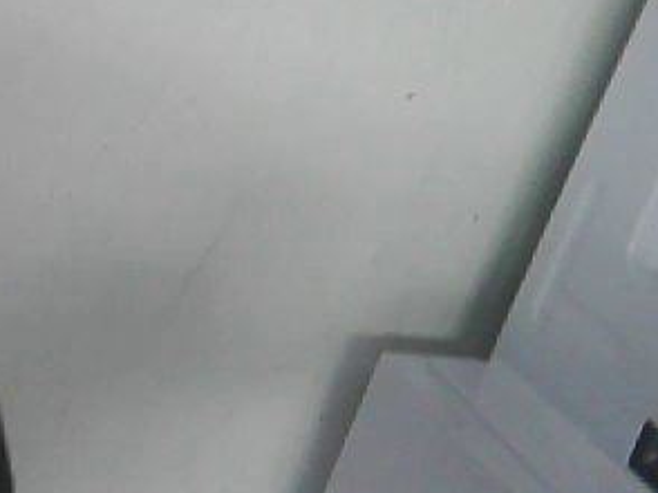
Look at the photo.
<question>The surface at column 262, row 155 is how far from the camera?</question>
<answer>I'd estimate 25.6 cm.</answer>
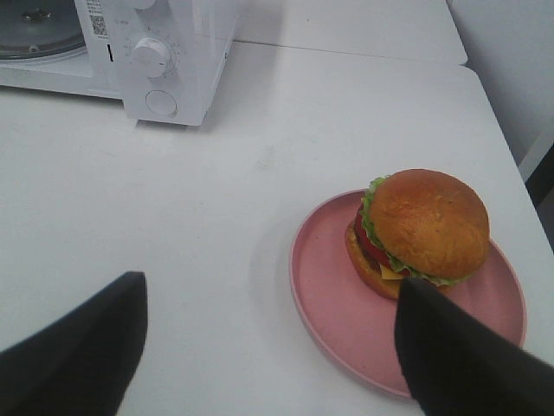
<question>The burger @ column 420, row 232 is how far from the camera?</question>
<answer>I'd estimate 33.8 cm.</answer>
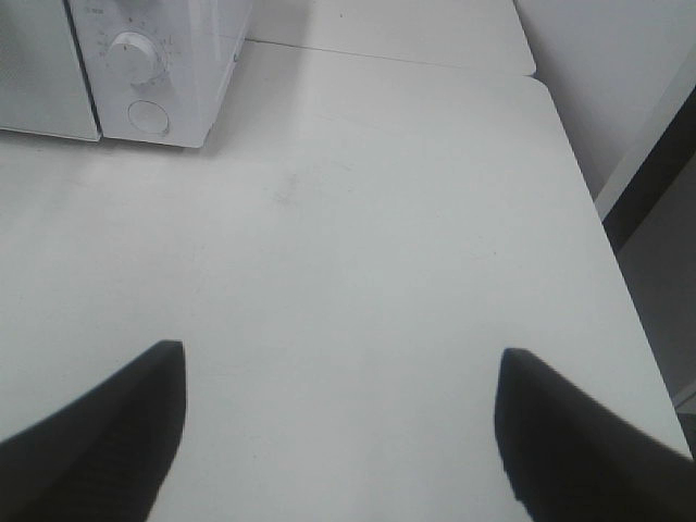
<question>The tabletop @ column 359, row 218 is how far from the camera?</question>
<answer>I'd estimate 48.9 cm.</answer>
